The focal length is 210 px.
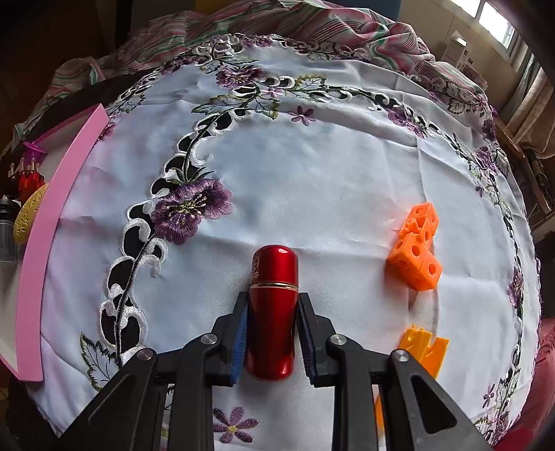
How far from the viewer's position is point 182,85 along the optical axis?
207mm

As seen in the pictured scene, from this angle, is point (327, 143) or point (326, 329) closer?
point (326, 329)

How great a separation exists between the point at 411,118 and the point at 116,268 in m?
0.37

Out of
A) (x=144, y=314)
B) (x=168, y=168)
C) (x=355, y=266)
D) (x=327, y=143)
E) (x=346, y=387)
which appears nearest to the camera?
(x=346, y=387)

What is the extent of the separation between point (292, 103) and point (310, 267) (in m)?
0.17

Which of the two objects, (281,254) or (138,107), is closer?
(281,254)

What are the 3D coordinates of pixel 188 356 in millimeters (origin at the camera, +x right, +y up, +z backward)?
(-30, -41, -65)

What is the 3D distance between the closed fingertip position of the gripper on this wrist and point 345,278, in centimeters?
4.8

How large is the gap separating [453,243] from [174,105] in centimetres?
32.4

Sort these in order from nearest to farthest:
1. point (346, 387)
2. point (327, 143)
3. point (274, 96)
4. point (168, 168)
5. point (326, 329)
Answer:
point (346, 387) < point (326, 329) < point (168, 168) < point (327, 143) < point (274, 96)

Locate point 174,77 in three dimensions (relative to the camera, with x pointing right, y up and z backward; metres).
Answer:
(-0.143, 0.241, -0.217)

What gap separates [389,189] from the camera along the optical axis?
0.530 ft

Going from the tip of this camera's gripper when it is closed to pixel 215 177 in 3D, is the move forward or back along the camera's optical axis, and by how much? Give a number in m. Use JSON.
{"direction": "forward", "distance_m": 0.024}

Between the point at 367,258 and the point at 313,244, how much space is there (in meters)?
0.04

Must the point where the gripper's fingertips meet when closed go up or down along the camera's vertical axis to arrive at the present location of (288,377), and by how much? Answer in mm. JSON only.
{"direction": "down", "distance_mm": 35}

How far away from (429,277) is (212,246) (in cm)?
14.7

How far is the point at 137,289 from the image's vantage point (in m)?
0.12

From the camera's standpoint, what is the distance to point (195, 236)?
133 mm

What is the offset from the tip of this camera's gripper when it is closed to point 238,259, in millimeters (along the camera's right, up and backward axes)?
(-22, 26, -1)

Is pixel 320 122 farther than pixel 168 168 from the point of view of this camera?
Yes

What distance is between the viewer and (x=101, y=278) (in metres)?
0.12

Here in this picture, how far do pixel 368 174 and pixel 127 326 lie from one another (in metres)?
0.22

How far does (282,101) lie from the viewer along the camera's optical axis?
19.3 centimetres

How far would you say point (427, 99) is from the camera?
217 millimetres

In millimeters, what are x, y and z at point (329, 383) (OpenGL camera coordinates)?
(21, -51, -63)

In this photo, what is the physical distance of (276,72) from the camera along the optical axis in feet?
0.73

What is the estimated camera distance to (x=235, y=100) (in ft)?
0.64
